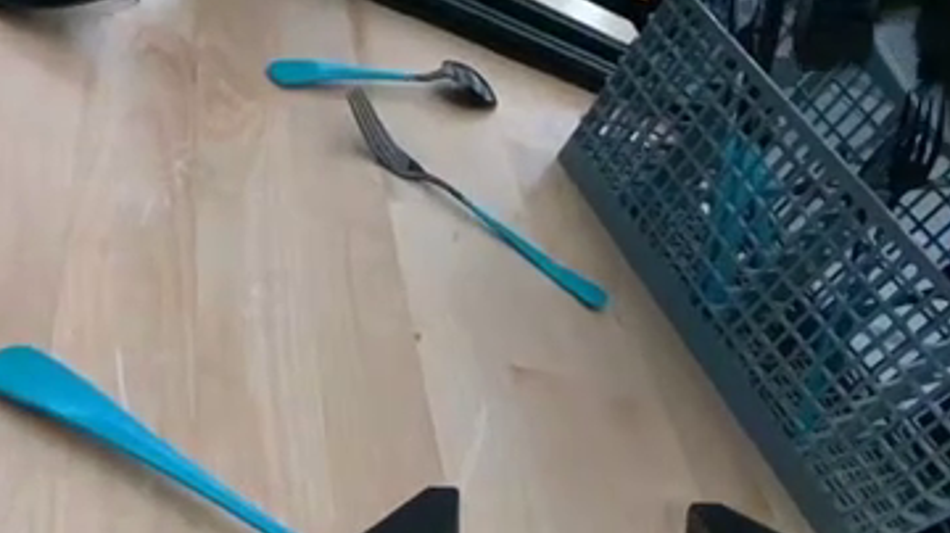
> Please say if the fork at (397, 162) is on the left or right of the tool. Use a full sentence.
In this image, the fork at (397, 162) sits on the gripper's left.
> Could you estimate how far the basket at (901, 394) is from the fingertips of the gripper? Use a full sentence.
From the fingertips, the distance to the basket at (901, 394) comes to 33.8 centimetres.
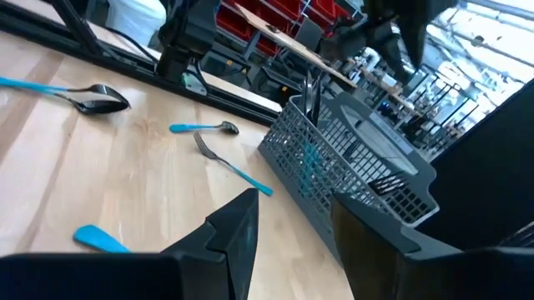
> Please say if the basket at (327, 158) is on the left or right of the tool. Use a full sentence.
In this image, the basket at (327, 158) sits on the gripper's right.
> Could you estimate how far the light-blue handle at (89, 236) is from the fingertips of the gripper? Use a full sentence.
From the fingertips, the distance to the light-blue handle at (89, 236) comes to 24.4 centimetres.
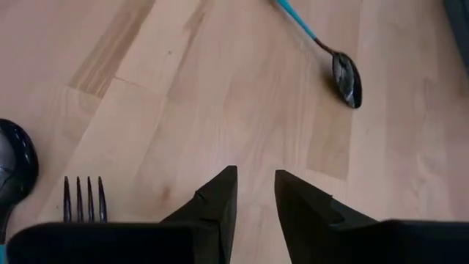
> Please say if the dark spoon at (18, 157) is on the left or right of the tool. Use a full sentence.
In this image, the dark spoon at (18, 157) sits on the gripper's left.
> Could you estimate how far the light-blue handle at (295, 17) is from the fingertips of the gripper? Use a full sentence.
From the fingertips, the distance to the light-blue handle at (295, 17) comes to 22.2 centimetres.
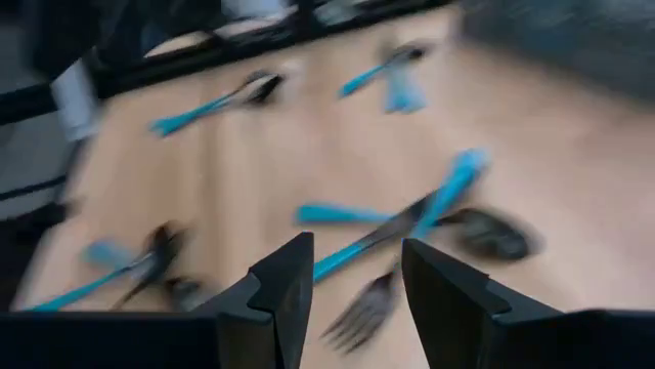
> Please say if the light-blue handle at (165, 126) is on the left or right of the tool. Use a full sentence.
In this image, the light-blue handle at (165, 126) sits on the gripper's left.
